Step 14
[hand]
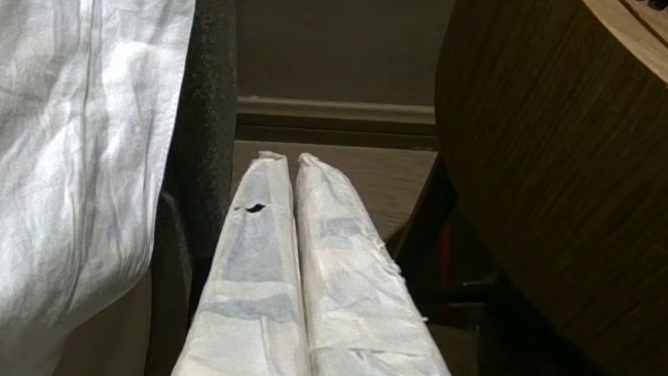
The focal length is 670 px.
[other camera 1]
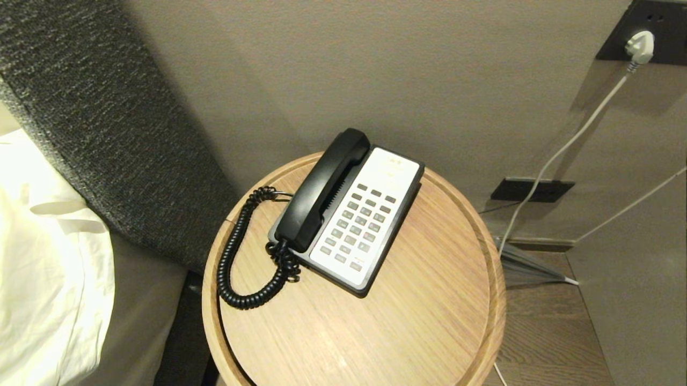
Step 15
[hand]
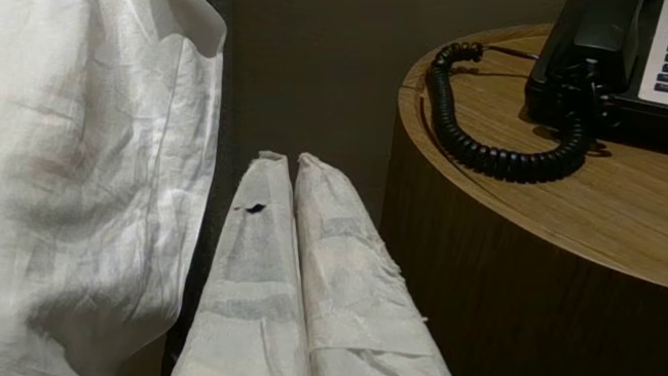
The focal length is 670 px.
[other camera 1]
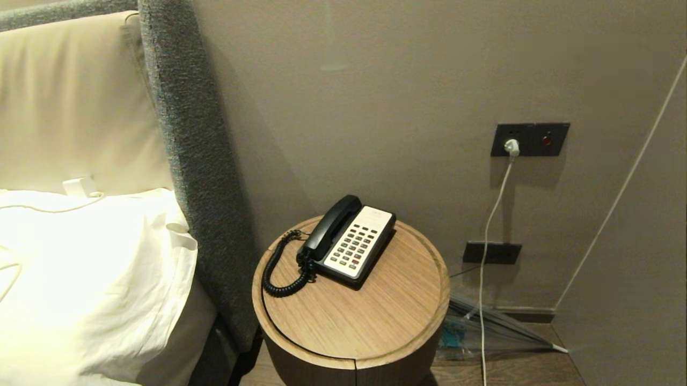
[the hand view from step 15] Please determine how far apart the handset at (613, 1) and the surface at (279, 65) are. Approximately 0.361 m.
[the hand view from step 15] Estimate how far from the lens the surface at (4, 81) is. Approximately 0.334 m.
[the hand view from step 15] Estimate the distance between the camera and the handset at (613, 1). Approximately 0.530 m.
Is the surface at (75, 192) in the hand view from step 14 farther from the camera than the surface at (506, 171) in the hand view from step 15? No.
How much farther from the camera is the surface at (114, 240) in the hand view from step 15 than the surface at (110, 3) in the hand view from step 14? 0.125 m.
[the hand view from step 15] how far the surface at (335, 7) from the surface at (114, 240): Approximately 0.458 m.
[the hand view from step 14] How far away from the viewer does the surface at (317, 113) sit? Approximately 1.040 m.
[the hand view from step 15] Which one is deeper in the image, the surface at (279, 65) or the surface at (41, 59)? The surface at (279, 65).
